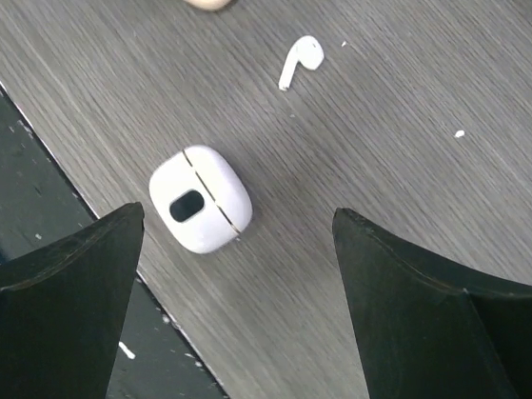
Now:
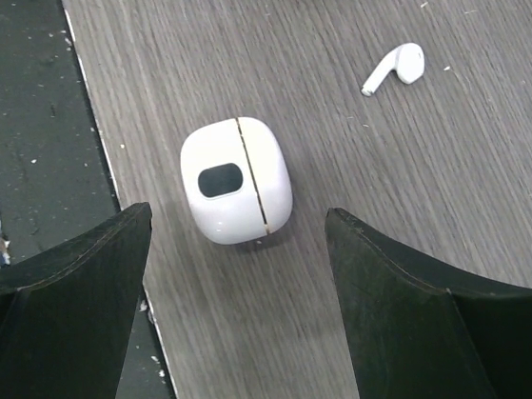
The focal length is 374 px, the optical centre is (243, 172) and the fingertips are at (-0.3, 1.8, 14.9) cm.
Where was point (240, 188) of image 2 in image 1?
[204, 206]
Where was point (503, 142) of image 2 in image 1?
[408, 90]
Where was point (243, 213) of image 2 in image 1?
[213, 225]
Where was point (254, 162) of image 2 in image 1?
[208, 182]
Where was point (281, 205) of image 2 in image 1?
[241, 208]
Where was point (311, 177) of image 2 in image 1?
[262, 173]
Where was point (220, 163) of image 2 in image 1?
[182, 192]
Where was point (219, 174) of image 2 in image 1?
[184, 202]
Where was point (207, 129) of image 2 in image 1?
[164, 168]
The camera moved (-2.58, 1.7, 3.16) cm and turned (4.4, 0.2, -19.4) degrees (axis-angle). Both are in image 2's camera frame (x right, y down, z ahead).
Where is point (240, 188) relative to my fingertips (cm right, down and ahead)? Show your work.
In image 1: (204, 206)
Lens distortion: small
With the camera's turn undone = (204, 206) rotated by (-4.4, -0.2, 19.4) degrees = (188, 219)
Shift in x = 188 - 240 = -52 px
Pixels from centre = 188 - 243 = -55 px
Depth = (focal length × move right - pixels from centre × move ahead) / shift = (374 × (-2.58) - (-55) × 3.16) / (-52) = (-964.92 - (-173.8)) / (-52) = -791.12 / (-52) = 15.2 cm
Right of the camera = (x - centre x) × depth / focal length = (240 - 243) × 15.2 / 374 = -0.1 cm
Down from the camera = (y - centre y) × depth / focal length = (188 - 172) × 15.2 / 374 = 0.7 cm
Offset = (right, down, depth) - fingertips = (-0.1, 0.7, 15.2) - (-0.3, 1.8, 14.9) = (0.2, -1.1, 0.3) cm
Between the fingers? maybe
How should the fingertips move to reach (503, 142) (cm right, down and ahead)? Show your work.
In image 1: (408, 90)
Lens distortion: small
With the camera's turn undone = (408, 90) rotated by (-4.4, -0.2, 19.4) degrees = (418, 178)
Shift in x = 418 - 503 = -85 px
Pixels from centre = 418 - 243 = 175 px
Depth = (focal length × move right - pixels from centre × move ahead) / shift = (374 × (-2.58) - 175 × 3.16) / (-85) = (-964.92 - 553) / (-85) = -1517.92 / (-85) = 17.9 cm
Right of the camera ≈ 12.7 cm
Down from the camera ≈ -1.5 cm
Offset = (right, down, depth) - fingertips = (12.7, -1.5, 17.9) - (-0.3, 1.8, 14.9) = (13.0, -3.3, 3.0) cm
Between the fingers? no
